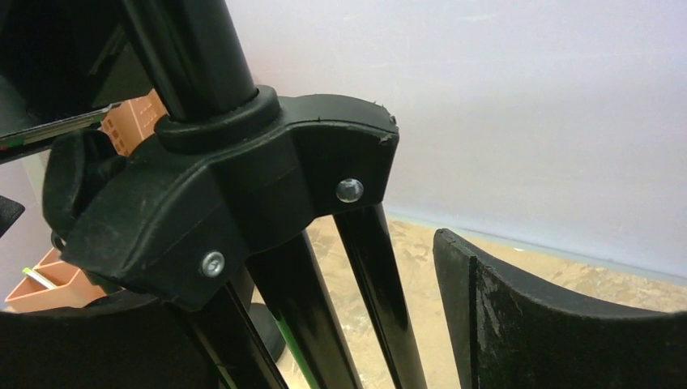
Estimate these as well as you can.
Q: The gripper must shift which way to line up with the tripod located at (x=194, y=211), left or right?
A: Left.
